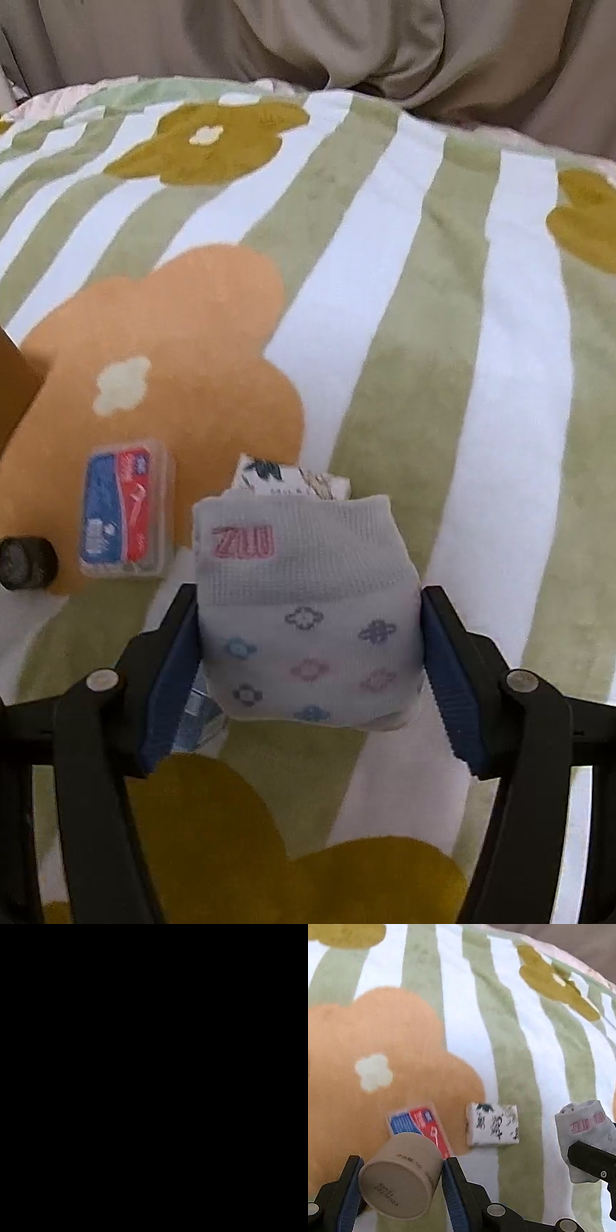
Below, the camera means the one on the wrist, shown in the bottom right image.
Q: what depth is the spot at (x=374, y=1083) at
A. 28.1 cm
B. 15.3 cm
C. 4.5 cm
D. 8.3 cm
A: A. 28.1 cm
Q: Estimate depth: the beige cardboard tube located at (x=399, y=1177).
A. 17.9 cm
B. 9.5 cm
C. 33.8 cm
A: B. 9.5 cm
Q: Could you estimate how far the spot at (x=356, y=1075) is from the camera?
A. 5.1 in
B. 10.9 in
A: B. 10.9 in
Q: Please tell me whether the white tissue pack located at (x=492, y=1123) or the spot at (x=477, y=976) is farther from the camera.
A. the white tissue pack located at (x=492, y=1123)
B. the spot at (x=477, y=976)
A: B. the spot at (x=477, y=976)
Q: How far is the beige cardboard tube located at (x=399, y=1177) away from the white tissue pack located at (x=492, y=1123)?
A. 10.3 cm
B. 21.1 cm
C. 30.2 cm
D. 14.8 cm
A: B. 21.1 cm
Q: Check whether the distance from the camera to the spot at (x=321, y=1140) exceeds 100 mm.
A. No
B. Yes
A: B. Yes
